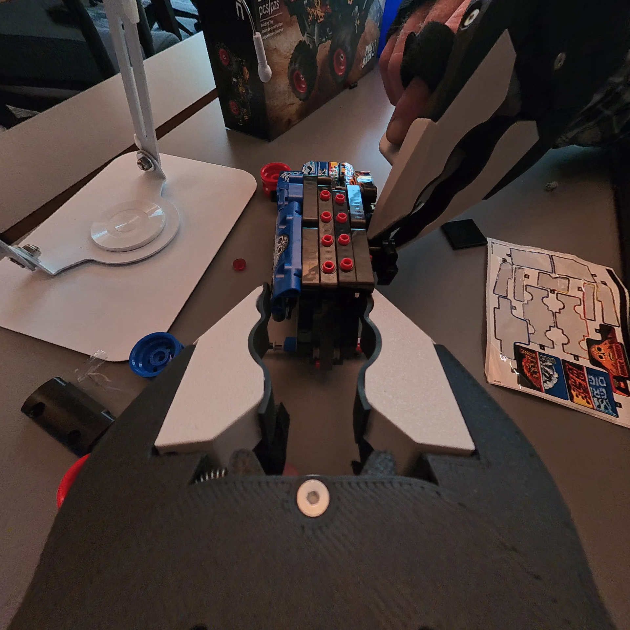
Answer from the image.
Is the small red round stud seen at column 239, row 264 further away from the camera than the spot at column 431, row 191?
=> yes
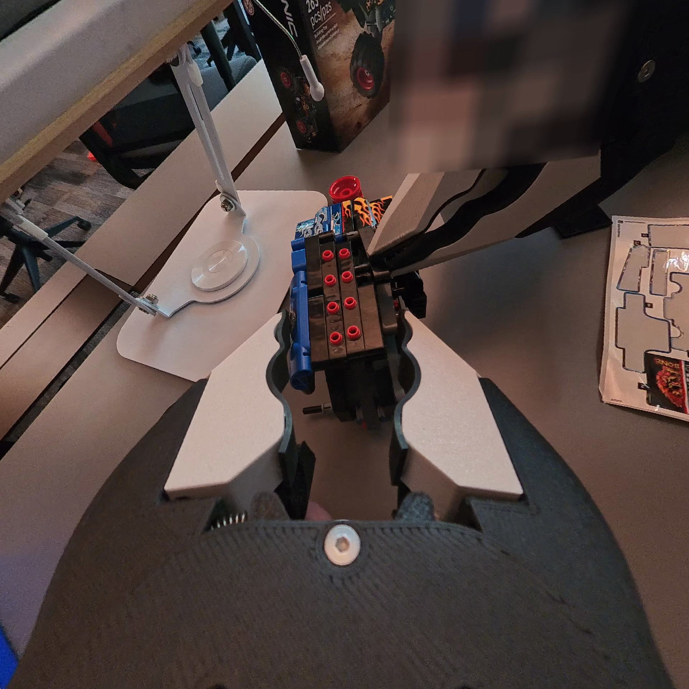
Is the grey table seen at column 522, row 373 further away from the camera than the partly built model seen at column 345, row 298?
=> yes
